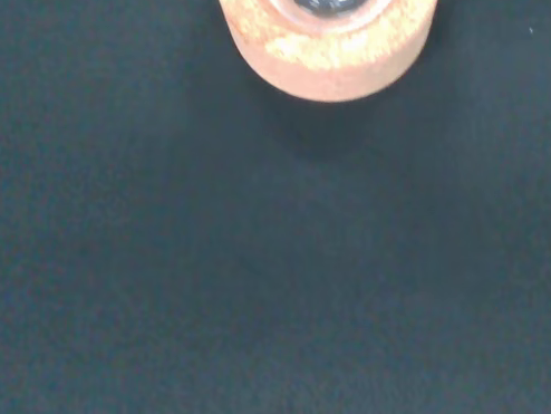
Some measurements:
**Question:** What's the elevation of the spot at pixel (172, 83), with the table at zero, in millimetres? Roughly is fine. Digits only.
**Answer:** 0

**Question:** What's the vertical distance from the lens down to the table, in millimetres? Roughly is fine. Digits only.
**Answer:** 237

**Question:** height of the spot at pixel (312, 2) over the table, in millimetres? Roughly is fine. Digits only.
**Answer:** 31

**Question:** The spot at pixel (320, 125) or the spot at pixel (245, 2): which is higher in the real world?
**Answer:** spot at pixel (245, 2)

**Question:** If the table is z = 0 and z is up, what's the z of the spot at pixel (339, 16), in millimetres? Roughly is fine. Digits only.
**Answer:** 29

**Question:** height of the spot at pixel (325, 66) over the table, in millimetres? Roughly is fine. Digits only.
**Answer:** 27

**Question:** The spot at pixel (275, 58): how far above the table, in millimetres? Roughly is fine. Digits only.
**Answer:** 26

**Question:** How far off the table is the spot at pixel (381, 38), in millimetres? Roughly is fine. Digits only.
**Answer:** 28

